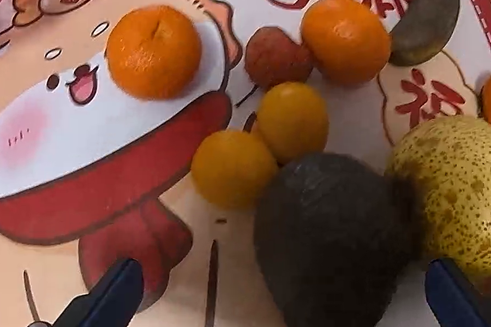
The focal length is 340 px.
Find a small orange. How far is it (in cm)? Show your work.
Pixel: (261, 145)
Edge pixels: (209, 202), (254, 133)
Apparent size = √((254 − 209)² + (202 − 133)²) = 82 px
Actual size ≈ 3.3 cm
Depth = focal length × actual size / apparent size = 340 × 3.3 / 82 = 13.7 cm
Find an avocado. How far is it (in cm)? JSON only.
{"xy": [331, 249], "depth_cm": 10.2}
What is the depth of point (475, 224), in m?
0.10
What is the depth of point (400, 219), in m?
0.11
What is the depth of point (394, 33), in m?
0.17
